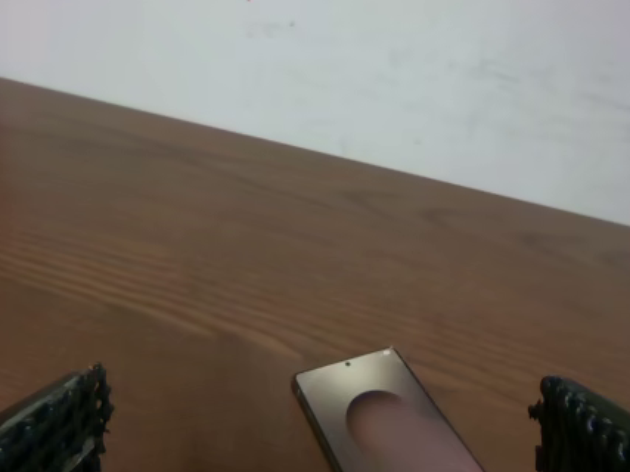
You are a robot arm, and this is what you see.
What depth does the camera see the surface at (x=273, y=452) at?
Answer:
Roughly 0.263 m.
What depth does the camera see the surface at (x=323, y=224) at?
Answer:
Roughly 0.470 m.
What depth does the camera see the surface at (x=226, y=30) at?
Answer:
Roughly 0.562 m.
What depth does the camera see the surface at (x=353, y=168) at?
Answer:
Roughly 0.591 m.
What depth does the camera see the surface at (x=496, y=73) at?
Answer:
Roughly 0.538 m.
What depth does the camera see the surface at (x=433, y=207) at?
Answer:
Roughly 0.541 m.
